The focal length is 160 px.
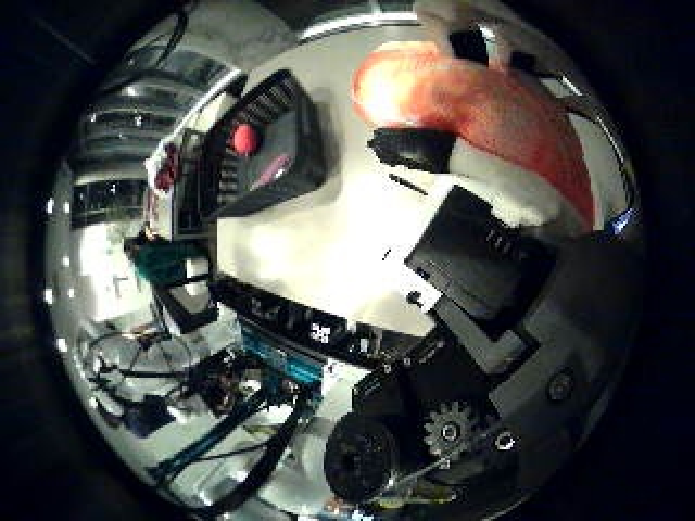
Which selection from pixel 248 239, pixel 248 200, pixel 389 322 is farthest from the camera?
pixel 248 239

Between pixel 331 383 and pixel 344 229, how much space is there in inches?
15.30

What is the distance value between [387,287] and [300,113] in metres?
0.381

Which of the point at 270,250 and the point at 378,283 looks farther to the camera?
the point at 270,250

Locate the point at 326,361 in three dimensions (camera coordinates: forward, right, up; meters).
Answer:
(0.369, -0.047, -0.266)

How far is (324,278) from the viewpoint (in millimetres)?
391

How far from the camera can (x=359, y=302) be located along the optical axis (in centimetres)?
36.8

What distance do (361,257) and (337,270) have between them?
6.5 centimetres

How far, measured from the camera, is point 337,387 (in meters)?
0.327

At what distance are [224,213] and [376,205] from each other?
1.206 ft

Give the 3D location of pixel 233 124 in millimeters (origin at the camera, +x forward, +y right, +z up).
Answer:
(349, -347, 410)

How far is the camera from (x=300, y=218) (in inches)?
15.42

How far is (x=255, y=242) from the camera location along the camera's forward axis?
18.27 inches

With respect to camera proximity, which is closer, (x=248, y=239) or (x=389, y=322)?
(x=389, y=322)

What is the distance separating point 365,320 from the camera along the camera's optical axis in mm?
368

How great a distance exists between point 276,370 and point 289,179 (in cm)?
54.0

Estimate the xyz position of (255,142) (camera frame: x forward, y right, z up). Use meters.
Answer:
(0.371, -0.259, 0.330)

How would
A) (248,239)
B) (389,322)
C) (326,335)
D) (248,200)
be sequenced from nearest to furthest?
(248,200) < (389,322) < (326,335) < (248,239)

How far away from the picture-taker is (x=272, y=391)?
0.553 metres

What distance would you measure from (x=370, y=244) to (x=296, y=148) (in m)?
0.226

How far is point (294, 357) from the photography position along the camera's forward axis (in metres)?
0.395

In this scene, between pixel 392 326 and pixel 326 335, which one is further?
pixel 326 335

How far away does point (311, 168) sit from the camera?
284 millimetres
